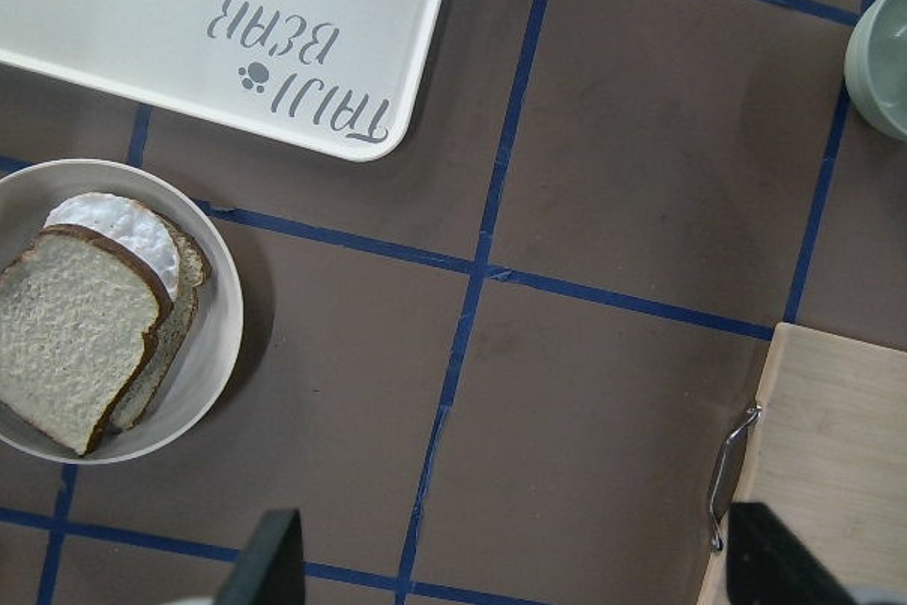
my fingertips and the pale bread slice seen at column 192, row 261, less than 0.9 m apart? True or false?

true

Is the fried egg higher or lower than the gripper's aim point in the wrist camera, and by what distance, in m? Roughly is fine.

Looks like 0.06 m up.

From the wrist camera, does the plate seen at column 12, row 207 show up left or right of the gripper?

Left, as far as I can tell.

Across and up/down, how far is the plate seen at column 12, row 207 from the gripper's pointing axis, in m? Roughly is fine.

Go 0.31 m left and 0.06 m up.

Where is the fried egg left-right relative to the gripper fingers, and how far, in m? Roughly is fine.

From here, 0.23 m left.

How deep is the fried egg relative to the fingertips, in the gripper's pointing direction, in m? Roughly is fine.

0.30 m more.

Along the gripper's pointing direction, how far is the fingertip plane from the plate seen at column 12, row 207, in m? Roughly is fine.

Still 0.31 m.

